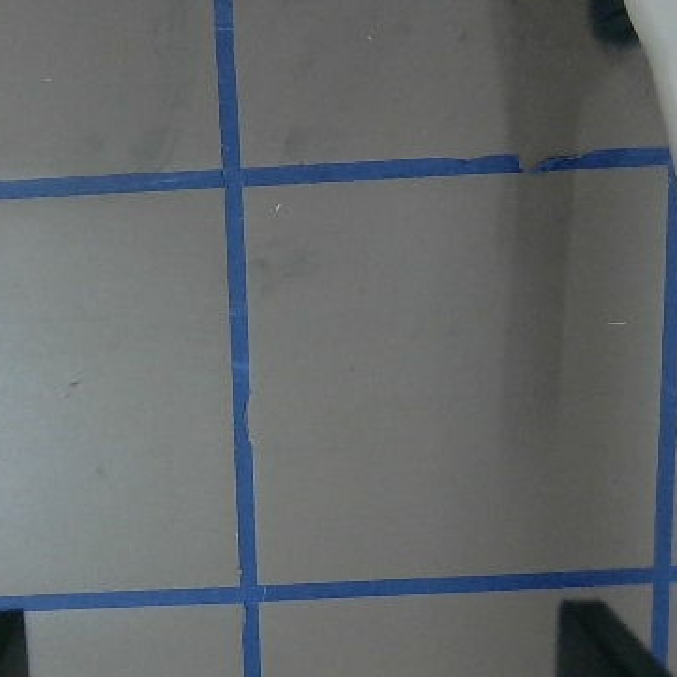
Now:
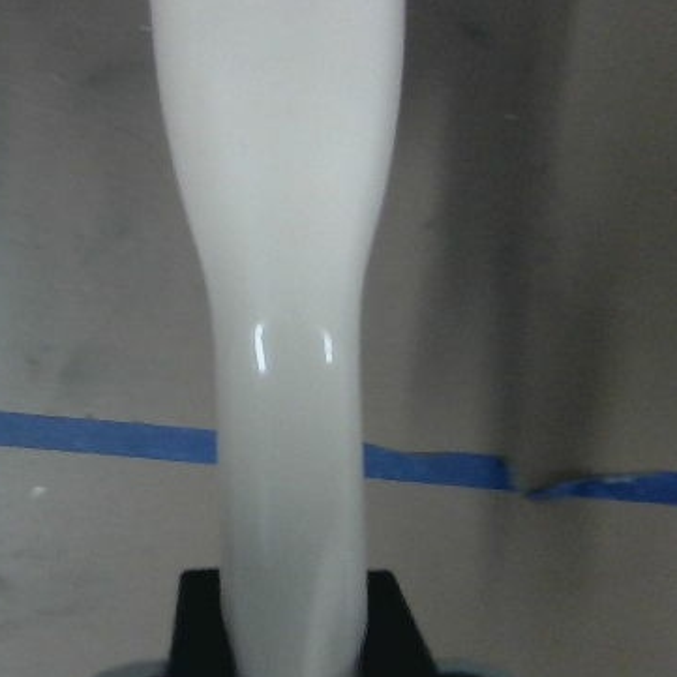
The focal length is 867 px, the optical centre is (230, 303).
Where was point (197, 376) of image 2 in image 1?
[353, 133]
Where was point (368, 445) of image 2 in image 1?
[444, 158]
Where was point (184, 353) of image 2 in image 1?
[345, 122]
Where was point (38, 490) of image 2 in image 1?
[278, 206]
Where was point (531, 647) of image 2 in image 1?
[545, 259]
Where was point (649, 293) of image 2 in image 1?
[574, 57]
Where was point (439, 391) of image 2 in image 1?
[477, 123]
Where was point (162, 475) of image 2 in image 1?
[340, 190]
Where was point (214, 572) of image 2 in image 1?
on the gripper
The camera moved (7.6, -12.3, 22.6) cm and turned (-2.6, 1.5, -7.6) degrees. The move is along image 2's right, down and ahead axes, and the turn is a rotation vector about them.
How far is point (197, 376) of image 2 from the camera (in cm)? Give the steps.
Same point in image 1: (353, 133)
Lens distortion: small
Corrected for the turn = (353, 133) rotated by (2.6, -1.5, 7.6) degrees = (355, 109)
Shift in y = 109 - 376 = -267 px
Pixels from centre = 109 - 303 = -194 px
Depth = (focal length * move down - pixels from centre * move ahead) / shift = (867 * (-12.3) - (-194) * 22.6) / (-267) = (-10664.1 - (-4384.4)) / (-267) = -6279.7 / (-267) = 23.5 cm
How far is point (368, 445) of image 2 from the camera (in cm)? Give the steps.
Same point in image 1: (444, 158)
Lens distortion: small
Corrected for the turn = (444, 158) rotated by (2.6, -1.5, 7.6) degrees = (442, 147)
Shift in y = 147 - 445 = -298 px
Pixels from centre = 147 - 303 = -156 px
Depth = (focal length * move down - pixels from centre * move ahead) / shift = (867 * (-12.3) - (-156) * 22.6) / (-298) = (-10664.1 - (-3525.6)) / (-298) = -7138.5 / (-298) = 24.0 cm
